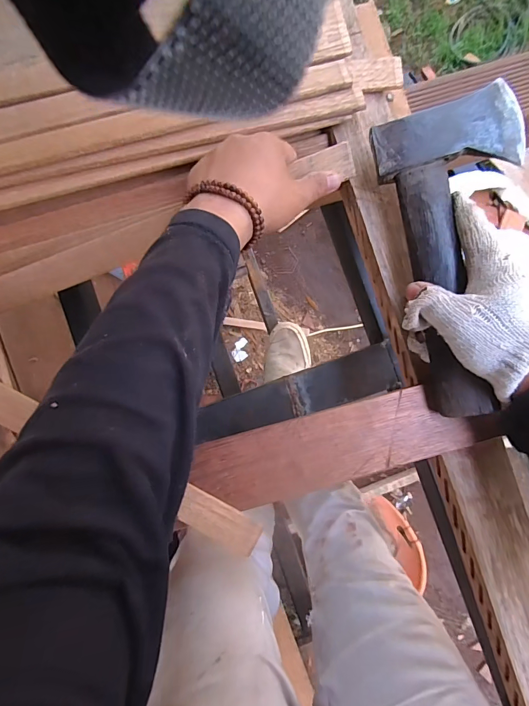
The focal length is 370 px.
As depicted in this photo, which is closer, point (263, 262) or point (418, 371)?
point (418, 371)

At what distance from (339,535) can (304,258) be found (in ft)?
4.19

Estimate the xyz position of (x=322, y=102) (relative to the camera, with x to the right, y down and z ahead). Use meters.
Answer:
(0.055, -0.235, 0.351)

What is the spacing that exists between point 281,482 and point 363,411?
98 millimetres

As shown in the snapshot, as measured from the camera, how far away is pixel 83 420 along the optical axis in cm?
18.8

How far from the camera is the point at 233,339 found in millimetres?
1531

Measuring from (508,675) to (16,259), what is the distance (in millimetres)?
615

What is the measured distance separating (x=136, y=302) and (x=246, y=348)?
1.30m

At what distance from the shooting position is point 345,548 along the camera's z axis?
1.528 feet

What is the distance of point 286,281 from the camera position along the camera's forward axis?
1.59m

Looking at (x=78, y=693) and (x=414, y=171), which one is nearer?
(x=78, y=693)

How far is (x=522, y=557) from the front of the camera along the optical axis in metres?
0.34

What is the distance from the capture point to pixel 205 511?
32.4 centimetres

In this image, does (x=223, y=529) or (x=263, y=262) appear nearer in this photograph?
(x=223, y=529)

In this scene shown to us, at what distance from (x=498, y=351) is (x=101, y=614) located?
28.9 centimetres

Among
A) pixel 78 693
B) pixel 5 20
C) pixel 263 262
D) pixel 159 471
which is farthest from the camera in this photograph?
pixel 263 262

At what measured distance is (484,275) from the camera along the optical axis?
0.29m

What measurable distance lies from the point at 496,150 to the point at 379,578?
44.2cm

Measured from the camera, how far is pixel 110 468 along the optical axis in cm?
18.8

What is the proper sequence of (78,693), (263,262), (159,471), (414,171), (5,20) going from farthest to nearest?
(263,262), (5,20), (414,171), (159,471), (78,693)

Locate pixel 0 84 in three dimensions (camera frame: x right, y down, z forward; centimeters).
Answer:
(-24.9, -25.4, 35.4)

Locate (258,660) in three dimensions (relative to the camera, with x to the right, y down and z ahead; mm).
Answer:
(-5, 283, 345)

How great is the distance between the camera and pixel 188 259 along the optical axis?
234 mm
